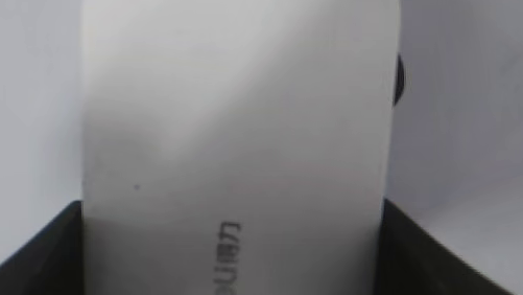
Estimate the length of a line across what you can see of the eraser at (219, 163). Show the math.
Real span ≈ 6.0 cm
Opposite edges: (84, 163), (386, 163)
Span in pixels = 386 - 84 = 302 px
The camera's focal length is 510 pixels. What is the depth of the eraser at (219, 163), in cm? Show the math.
Distance = focal length * real span / span in pixels = 510 * 6.0 / 302 = 10.1 cm
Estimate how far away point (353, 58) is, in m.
0.097
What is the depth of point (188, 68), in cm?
9.8
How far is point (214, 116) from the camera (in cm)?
9.9
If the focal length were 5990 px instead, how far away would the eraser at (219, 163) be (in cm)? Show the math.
Distance = focal length * real span / span in pixels = 5990 * 6.0 / 302 = 119.0 cm
